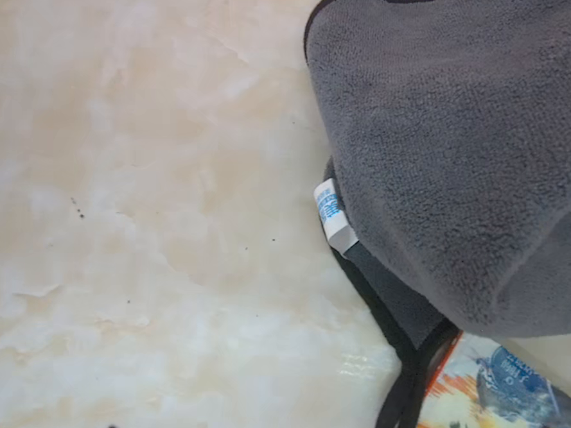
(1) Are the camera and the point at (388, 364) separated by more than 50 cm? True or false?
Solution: false
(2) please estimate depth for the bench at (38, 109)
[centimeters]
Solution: Maybe 28.5 cm.
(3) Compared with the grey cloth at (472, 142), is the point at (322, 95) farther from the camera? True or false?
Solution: true
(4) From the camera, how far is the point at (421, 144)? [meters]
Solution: Estimated at 0.162 m.
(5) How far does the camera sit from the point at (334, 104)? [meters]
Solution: It's 0.191 m away.
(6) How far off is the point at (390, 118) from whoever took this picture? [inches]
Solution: It's roughly 6.8 in from the lens.
